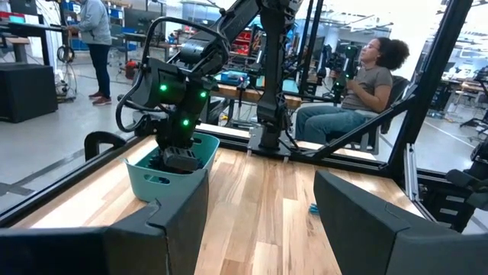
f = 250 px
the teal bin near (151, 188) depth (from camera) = 0.434 metres
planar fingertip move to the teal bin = 0.178 metres left, then 0.173 metres down
